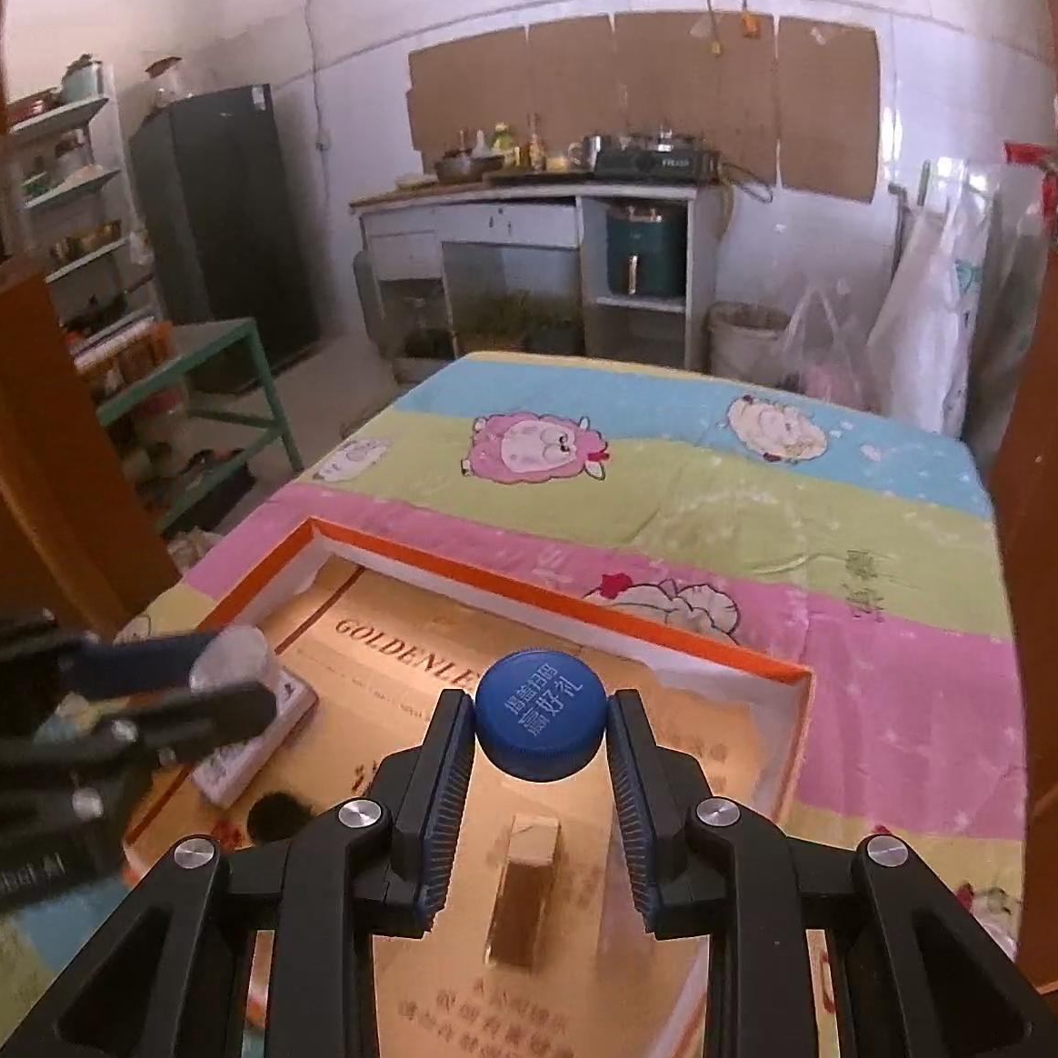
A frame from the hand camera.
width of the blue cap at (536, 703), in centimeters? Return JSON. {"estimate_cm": 2.8}
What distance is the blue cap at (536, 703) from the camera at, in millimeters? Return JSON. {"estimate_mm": 116}
